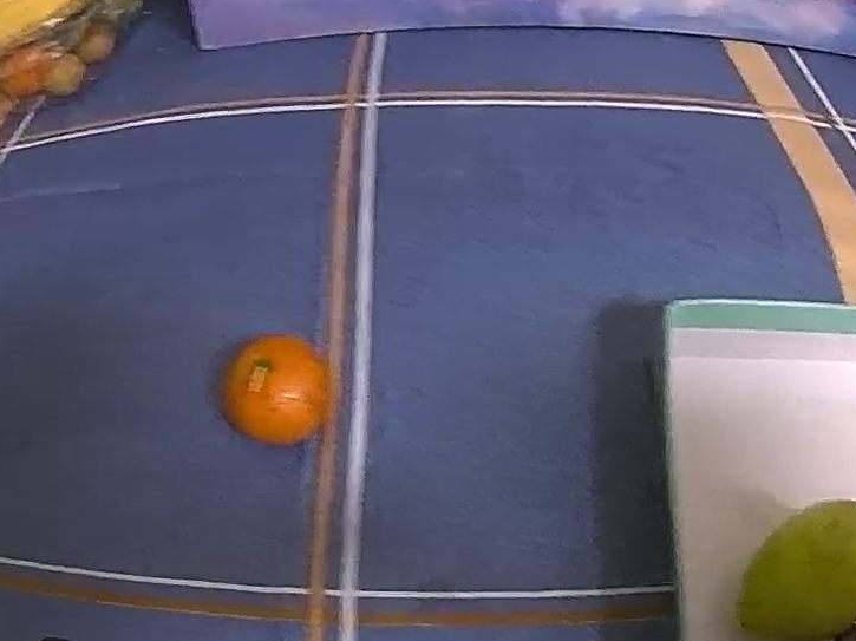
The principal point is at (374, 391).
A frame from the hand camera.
Prompt: Compute the position of the tangerine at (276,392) relative to the camera in centimetres. Axis convention: x right, y down, z forward.
Response: (-3.5, -1.2, 22.4)

